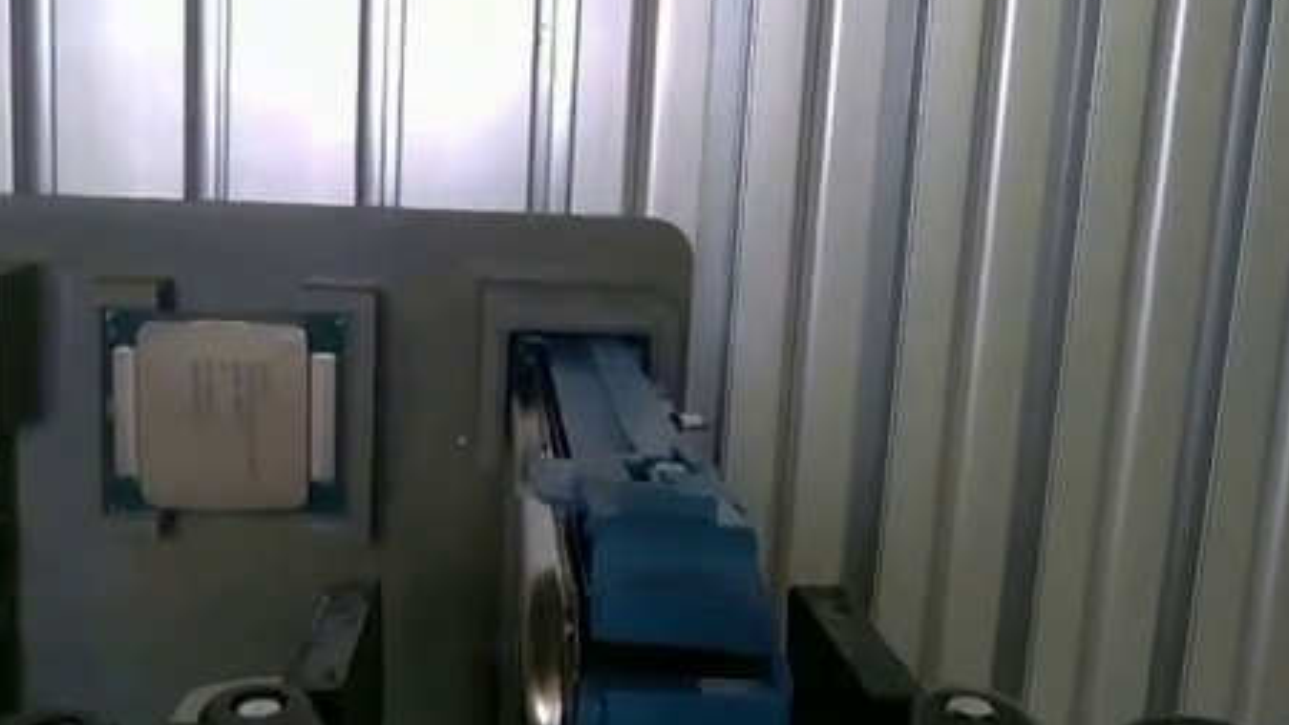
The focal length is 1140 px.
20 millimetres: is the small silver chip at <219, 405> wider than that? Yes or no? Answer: yes
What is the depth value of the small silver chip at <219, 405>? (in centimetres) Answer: 24.1 centimetres
